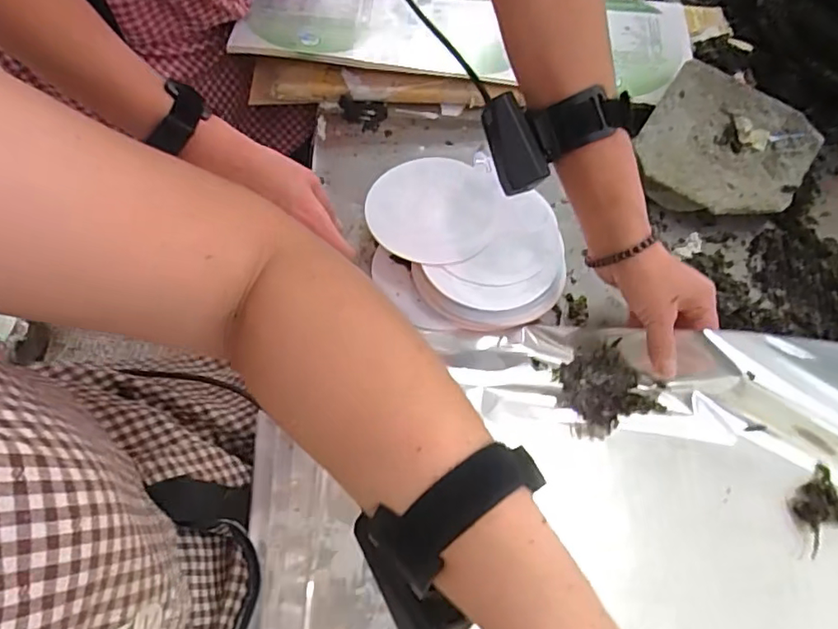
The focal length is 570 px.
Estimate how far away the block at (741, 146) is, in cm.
55.9
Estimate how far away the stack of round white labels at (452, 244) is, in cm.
52.0
